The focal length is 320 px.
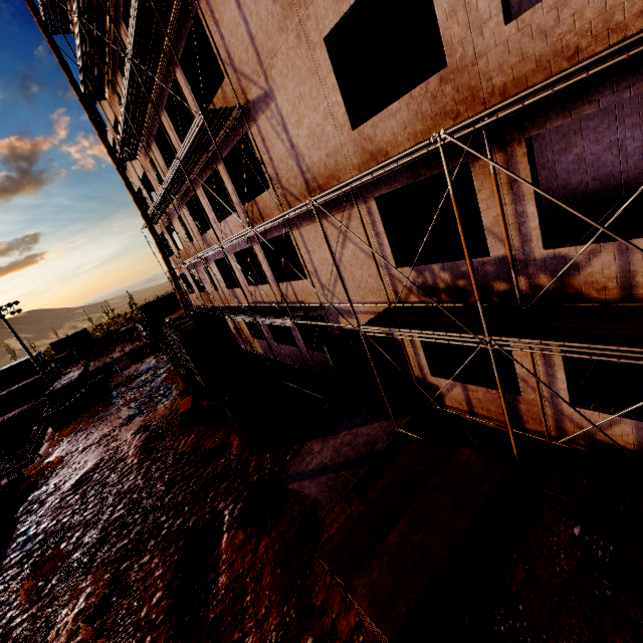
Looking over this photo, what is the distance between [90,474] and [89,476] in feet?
0.45

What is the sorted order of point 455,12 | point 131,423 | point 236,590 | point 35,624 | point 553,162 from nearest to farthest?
1. point 455,12
2. point 236,590
3. point 35,624
4. point 553,162
5. point 131,423

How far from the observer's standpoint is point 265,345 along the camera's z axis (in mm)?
22641

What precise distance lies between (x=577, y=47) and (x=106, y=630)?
1639 centimetres

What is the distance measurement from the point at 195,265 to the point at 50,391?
18.5 meters

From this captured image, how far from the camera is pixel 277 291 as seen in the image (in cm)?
1705

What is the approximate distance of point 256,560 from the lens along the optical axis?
9.03 metres

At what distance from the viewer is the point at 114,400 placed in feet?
95.6

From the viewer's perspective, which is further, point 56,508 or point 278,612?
point 56,508

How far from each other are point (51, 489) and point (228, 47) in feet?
74.0

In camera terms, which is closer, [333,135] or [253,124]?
[333,135]

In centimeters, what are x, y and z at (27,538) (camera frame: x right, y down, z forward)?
(-1299, 957, 1421)

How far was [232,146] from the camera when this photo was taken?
44.5 feet

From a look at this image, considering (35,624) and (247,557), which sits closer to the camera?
(247,557)

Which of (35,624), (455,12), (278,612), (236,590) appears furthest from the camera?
(35,624)

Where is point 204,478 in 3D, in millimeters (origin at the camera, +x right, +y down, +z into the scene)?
(-4861, 6530, 13352)

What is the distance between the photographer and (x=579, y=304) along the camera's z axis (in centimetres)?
639

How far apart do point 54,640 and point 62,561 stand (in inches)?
141

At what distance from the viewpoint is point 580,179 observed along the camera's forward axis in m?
11.9

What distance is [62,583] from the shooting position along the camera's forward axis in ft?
35.9

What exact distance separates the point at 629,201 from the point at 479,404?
6.62 meters

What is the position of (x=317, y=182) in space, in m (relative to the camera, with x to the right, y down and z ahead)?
(-0.12, -4.64, 10.71)

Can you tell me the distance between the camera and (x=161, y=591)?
9180 millimetres
